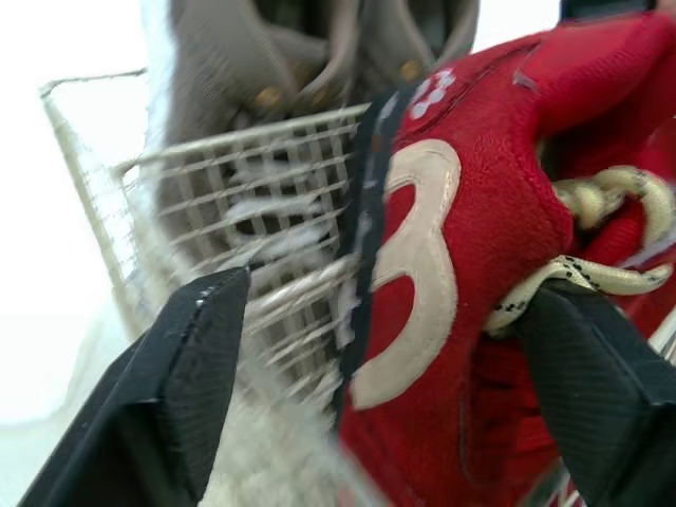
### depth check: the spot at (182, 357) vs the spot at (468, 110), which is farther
the spot at (468, 110)

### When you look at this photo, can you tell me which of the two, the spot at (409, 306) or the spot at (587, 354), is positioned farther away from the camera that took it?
the spot at (409, 306)

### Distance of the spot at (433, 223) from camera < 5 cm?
no

